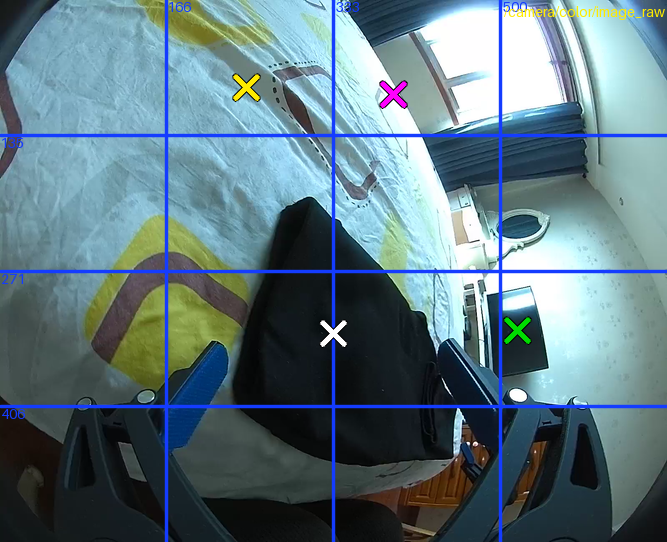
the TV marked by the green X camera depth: 168.7 cm
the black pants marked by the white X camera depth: 17.5 cm
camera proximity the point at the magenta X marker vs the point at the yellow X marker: The point at the yellow X marker
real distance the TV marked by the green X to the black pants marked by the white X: 220.1 cm
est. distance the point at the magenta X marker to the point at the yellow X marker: 101.6 cm
